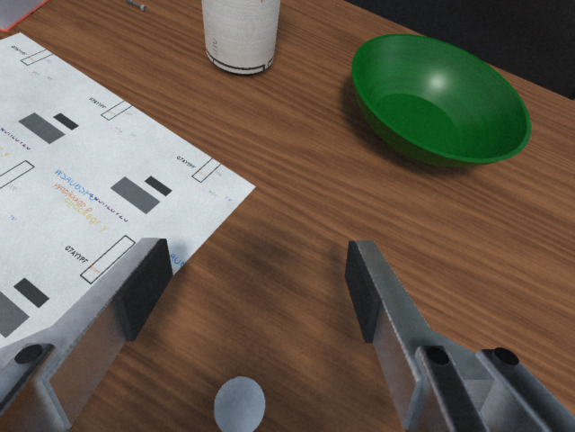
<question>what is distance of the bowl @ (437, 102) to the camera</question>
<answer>0.24 m.</answer>
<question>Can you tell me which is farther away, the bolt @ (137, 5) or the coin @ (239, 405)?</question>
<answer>The bolt.</answer>
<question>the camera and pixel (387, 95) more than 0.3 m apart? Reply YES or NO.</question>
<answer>NO.</answer>
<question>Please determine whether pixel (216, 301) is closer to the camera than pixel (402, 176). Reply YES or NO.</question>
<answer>YES.</answer>
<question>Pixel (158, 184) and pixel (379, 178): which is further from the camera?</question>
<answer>Pixel (379, 178).</answer>
